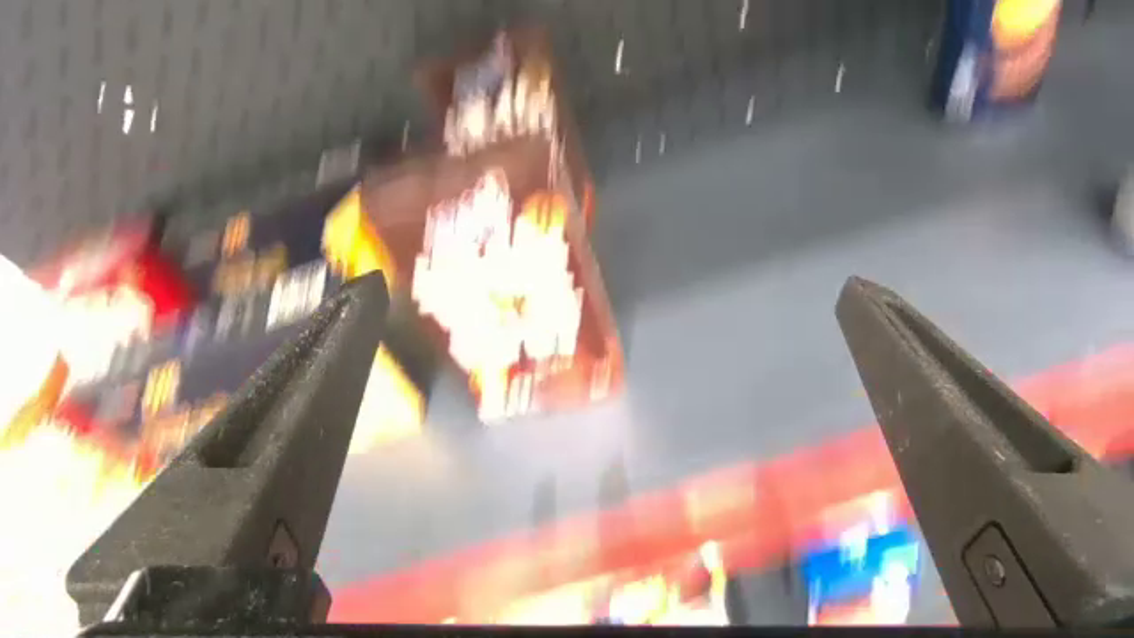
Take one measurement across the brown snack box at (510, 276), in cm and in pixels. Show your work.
Actual size ≈ 8.6 cm
Edge pixels: (416, 308), (591, 250)
Apparent size = √((591 - 416)² + (308 - 250)²) = 184 px
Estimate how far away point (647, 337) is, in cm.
35.2
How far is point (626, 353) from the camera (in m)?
0.347
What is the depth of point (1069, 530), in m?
0.064
